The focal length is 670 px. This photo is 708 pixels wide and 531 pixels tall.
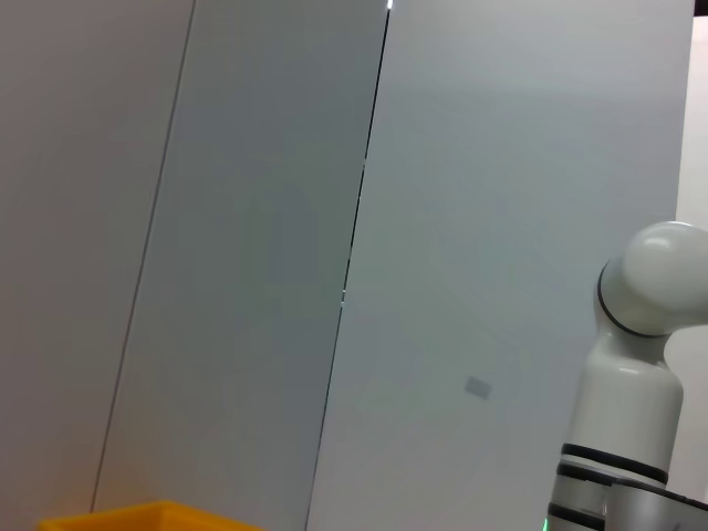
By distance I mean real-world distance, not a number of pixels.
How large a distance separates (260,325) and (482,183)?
13.96 inches

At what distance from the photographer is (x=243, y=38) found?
0.660 m

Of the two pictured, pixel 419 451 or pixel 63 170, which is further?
pixel 419 451

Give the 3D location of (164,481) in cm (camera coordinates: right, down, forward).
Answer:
(-16.3, 19.1, 60.8)

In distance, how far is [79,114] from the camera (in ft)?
1.587

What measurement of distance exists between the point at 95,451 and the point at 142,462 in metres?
0.060

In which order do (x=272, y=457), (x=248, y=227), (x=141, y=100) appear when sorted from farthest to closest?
1. (x=272, y=457)
2. (x=248, y=227)
3. (x=141, y=100)

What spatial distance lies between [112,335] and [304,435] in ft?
1.276

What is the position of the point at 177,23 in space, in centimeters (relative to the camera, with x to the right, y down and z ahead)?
(-14.2, -20.6, 57.1)

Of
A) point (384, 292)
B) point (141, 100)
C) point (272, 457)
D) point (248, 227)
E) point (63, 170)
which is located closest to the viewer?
point (63, 170)

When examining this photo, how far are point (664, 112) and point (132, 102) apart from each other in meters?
0.623

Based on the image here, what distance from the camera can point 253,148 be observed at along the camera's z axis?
69.4 centimetres

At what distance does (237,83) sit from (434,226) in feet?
1.147

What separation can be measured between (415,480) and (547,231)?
352mm

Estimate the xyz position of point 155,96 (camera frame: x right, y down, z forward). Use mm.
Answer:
(-156, -140, 554)

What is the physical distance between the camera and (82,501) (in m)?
0.519

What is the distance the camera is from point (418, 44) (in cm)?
94.9

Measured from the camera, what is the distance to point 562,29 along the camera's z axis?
34.58 inches

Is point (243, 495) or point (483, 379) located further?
point (483, 379)

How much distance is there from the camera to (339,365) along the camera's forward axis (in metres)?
0.911

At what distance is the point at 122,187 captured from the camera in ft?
1.733

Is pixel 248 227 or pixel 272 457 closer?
pixel 248 227

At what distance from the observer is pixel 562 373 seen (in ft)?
2.653
